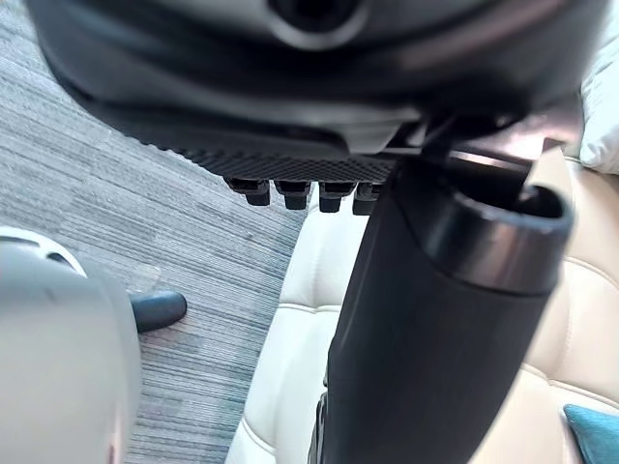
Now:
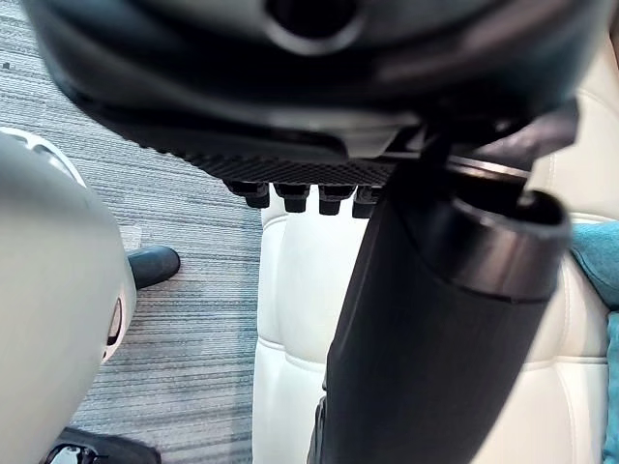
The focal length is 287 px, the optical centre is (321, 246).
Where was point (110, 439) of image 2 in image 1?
out of view
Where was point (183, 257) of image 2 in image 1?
[191, 308]
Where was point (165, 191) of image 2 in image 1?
[197, 240]
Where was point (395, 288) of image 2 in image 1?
on the gripper
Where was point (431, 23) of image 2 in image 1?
on the gripper
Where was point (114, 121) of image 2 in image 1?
on the gripper
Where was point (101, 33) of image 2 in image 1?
on the gripper
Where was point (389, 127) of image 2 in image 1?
on the gripper
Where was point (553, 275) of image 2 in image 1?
on the gripper
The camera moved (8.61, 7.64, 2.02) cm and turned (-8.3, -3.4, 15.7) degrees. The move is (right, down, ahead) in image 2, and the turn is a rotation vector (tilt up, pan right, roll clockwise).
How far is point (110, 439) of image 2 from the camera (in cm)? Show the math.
Same point in image 1: out of view, so can't triangulate
Depth by eye ≈ 50.1 cm
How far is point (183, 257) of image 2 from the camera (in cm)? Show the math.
Same point in image 1: (191, 308)
Lens distortion: small
Without the rotation = (191, 308) rotated by (8.3, 3.4, -15.7) degrees = (229, 294)
Shift in x = 229 − 183 = 46 px
Pixels from centre = 229 − 321 = -92 px
Depth = (focal length × move right − pixels from centre × move ahead) / shift = (287 × 8.61 − (-92) × 2.02) / 46 = (2471.07 − (-185.84)) / 46 = 2656.91 / 46 = 57.8 cm
